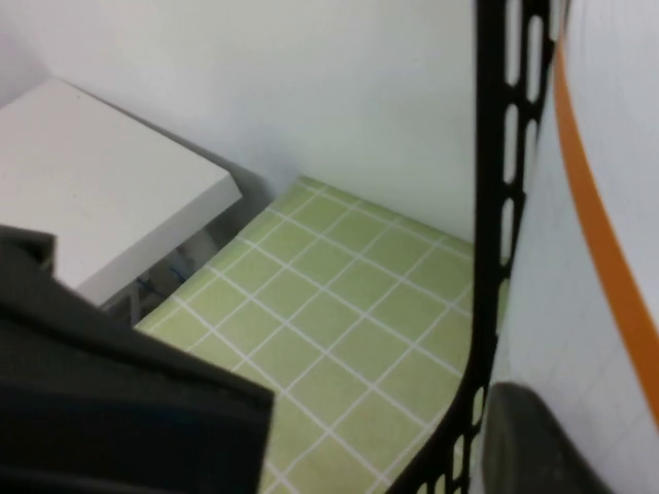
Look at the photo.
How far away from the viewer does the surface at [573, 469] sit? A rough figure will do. about 0.08 m
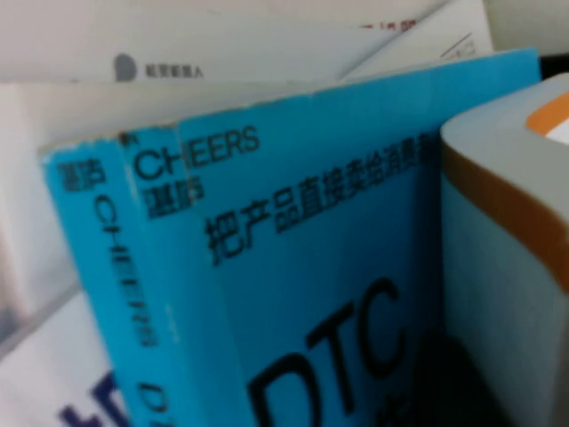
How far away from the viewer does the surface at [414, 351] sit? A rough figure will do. about 0.12 m
